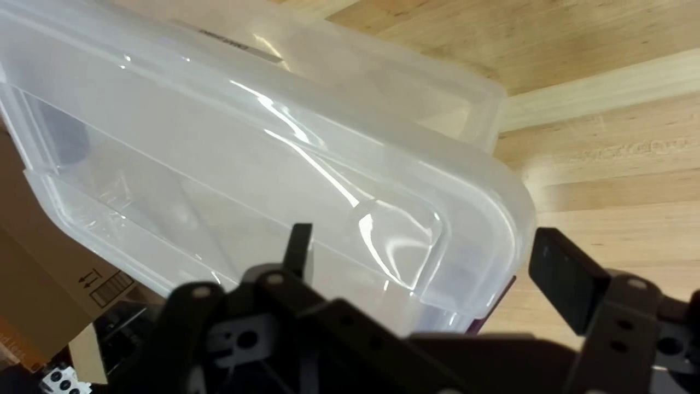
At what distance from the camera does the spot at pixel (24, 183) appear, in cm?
About 74.3 cm.
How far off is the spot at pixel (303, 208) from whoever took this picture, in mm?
About 226 mm.
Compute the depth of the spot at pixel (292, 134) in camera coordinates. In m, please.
About 0.199 m.
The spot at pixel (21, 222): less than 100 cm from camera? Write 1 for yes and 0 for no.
1
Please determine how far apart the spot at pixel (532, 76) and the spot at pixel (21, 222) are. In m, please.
About 0.841 m.
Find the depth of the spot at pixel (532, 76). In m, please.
About 0.282 m.
